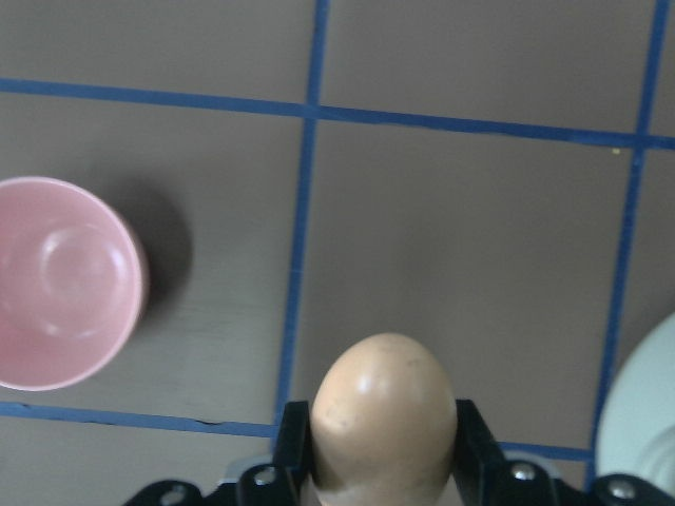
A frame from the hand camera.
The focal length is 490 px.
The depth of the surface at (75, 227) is 0.339 m.
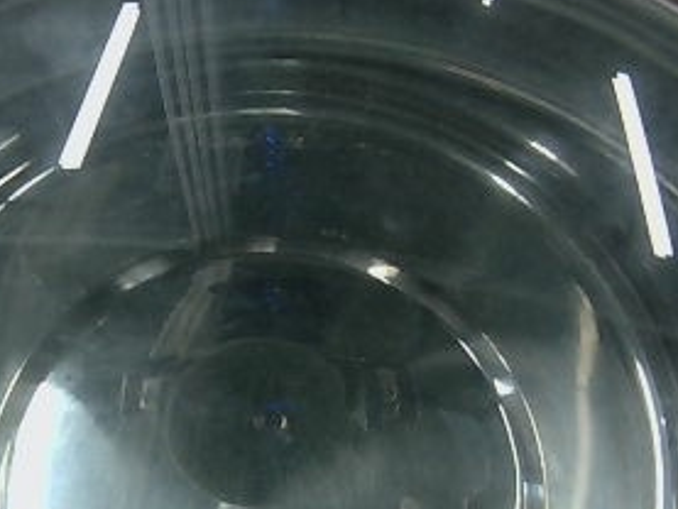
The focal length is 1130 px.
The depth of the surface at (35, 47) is 0.184 m.
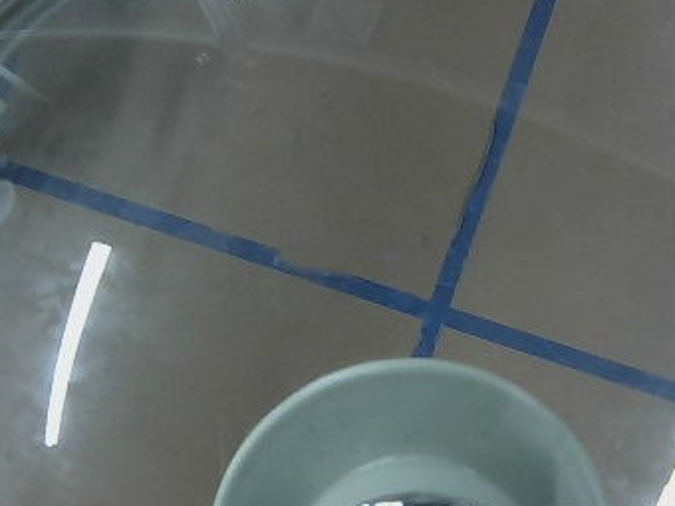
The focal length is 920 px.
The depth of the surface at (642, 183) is 0.438 m.
